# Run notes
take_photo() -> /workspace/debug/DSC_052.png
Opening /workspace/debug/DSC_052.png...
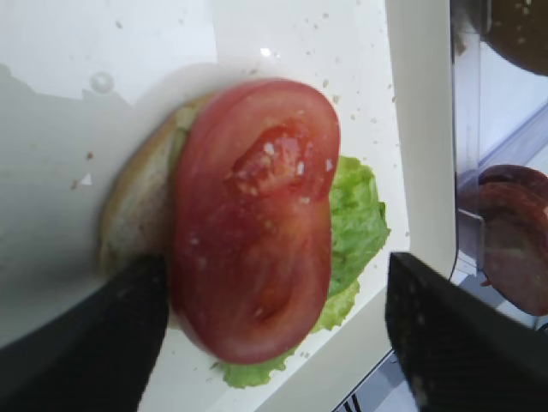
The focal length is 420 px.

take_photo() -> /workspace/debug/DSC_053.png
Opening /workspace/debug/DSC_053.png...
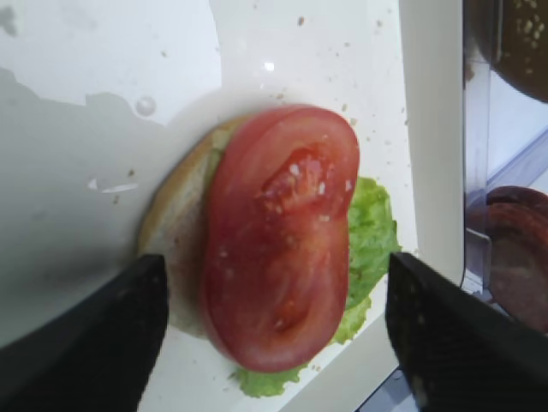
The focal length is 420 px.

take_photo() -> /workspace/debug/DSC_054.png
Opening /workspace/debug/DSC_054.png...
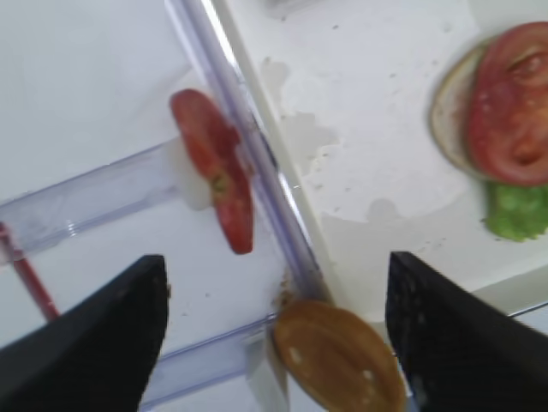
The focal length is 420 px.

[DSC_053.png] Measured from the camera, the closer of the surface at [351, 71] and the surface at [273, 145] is the surface at [273, 145].
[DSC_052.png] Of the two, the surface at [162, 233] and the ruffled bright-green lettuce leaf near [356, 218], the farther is the ruffled bright-green lettuce leaf near [356, 218].
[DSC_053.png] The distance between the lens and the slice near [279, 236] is 139 millimeters.
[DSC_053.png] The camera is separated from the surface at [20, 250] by 117 millimeters.
